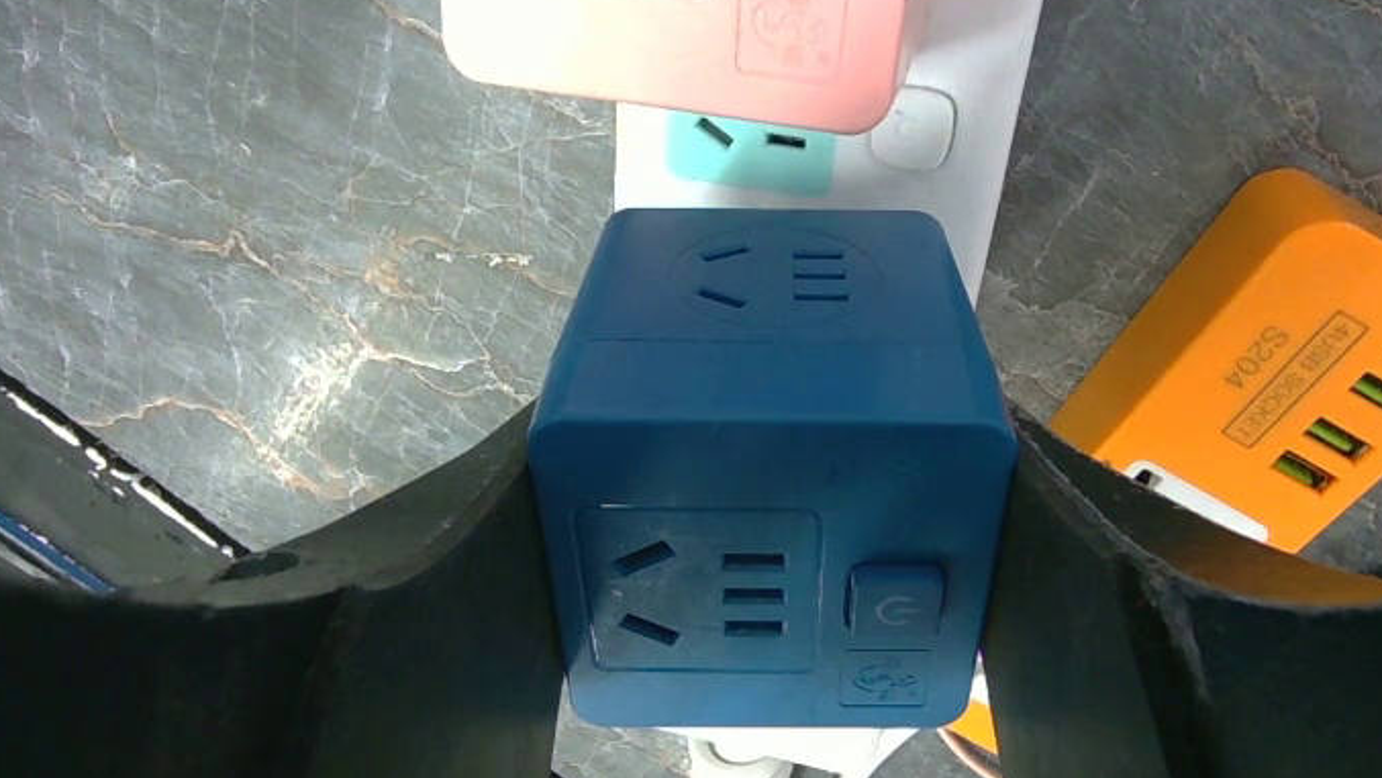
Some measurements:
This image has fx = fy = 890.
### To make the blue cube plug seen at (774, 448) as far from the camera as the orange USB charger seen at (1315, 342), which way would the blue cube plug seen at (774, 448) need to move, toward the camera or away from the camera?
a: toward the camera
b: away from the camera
b

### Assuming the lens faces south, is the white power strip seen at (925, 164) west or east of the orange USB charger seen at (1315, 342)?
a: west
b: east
b

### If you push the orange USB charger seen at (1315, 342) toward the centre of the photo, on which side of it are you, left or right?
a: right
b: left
a

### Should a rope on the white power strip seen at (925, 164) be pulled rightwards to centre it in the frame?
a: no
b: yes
a

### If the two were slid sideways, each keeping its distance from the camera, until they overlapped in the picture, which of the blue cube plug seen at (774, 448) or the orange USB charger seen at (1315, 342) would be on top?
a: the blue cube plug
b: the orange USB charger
a

